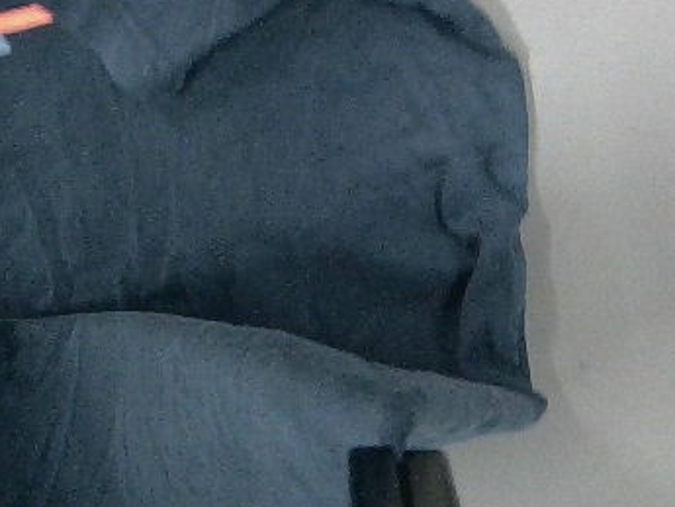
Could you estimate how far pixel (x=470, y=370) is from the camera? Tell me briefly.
About 12.2 inches.
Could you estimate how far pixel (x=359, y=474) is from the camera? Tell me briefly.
About 5.6 inches.
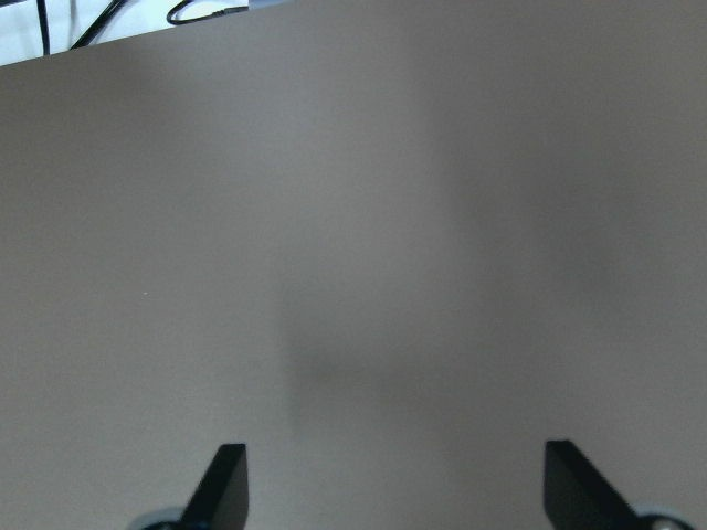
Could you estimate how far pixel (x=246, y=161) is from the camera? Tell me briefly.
About 10.4 inches.
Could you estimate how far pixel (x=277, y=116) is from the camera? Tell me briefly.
About 10.6 inches.
